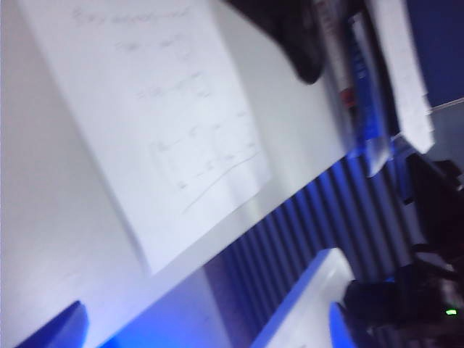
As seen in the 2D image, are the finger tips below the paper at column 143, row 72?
yes
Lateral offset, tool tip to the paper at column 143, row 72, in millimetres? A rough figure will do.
76 left
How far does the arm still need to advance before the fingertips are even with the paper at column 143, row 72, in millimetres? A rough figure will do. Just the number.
232
